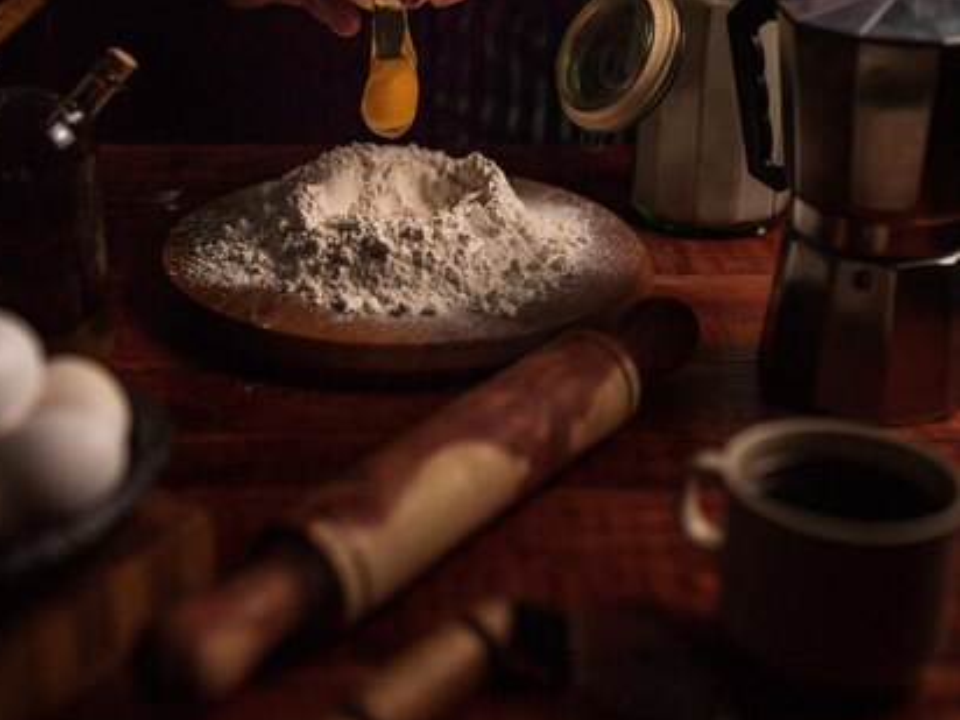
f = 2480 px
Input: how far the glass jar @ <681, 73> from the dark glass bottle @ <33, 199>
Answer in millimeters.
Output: Around 356mm
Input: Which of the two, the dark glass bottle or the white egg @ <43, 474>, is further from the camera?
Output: The dark glass bottle
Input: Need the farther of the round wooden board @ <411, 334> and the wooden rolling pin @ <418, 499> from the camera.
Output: The round wooden board
